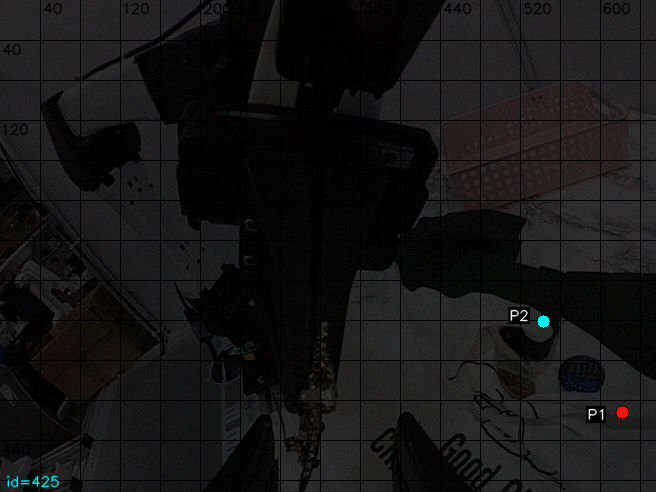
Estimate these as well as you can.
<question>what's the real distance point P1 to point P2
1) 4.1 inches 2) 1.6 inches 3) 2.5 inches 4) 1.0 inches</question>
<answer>1) 4.1 inches</answer>
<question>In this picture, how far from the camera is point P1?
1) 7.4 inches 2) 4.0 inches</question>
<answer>1) 7.4 inches</answer>
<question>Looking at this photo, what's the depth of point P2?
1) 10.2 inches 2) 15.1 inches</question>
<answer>1) 10.2 inches</answer>
